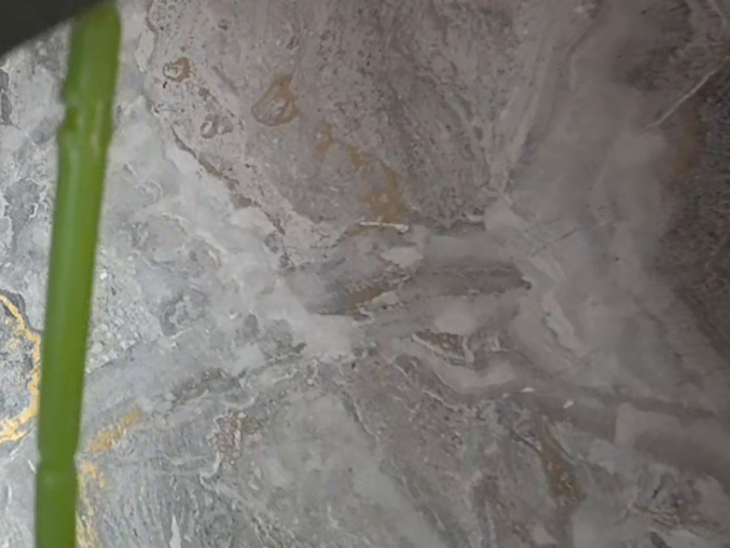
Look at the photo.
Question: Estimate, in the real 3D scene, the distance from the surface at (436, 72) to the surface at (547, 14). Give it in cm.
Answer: About 3.6 cm.

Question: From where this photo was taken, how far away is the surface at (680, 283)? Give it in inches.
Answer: About 11.1 in.

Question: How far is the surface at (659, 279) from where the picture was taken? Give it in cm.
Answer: About 27.9 cm.

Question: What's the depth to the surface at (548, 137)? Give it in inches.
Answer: About 10.5 in.

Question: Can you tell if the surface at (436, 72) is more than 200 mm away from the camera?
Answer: Yes.

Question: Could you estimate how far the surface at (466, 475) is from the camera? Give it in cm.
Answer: About 27.1 cm.

